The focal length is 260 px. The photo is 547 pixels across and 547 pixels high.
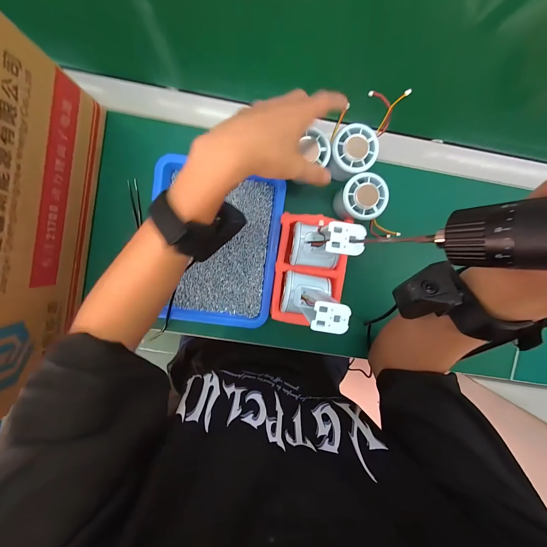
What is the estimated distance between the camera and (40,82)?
0.814 ft

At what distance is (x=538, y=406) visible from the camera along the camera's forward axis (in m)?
0.400

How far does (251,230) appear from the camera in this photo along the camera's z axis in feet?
1.201

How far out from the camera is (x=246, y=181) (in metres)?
0.355

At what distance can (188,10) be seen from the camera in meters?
0.710

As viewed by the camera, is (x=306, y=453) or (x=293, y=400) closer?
(x=306, y=453)

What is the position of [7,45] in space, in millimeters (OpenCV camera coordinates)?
(-224, -192, 216)

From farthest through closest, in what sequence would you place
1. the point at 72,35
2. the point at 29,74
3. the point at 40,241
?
1. the point at 72,35
2. the point at 40,241
3. the point at 29,74

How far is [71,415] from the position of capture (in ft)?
0.608

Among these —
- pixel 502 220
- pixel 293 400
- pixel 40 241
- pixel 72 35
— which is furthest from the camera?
pixel 72 35

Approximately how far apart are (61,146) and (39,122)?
33mm

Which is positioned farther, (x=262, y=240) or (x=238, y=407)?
(x=262, y=240)

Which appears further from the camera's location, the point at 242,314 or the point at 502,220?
the point at 242,314

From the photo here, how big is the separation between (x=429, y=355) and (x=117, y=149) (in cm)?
48.4

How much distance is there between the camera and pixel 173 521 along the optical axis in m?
0.172

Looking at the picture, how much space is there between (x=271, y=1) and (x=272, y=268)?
839 mm

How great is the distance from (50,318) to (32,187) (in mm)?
155

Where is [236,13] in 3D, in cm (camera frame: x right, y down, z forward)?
(-10.7, -74.7, 73.6)

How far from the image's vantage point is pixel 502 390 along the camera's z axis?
436mm

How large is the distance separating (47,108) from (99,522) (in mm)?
355

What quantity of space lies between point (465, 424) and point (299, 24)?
994mm

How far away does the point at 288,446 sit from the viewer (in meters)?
0.276

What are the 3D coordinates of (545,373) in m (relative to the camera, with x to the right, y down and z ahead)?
(0.678, 0.248, 0.637)
